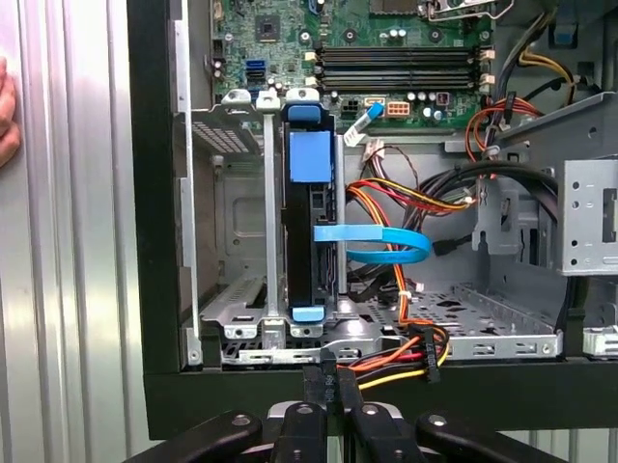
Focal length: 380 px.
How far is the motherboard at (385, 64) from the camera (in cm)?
32.1
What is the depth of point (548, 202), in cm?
24.1
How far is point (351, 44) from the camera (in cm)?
33.2
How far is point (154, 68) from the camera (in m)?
0.179
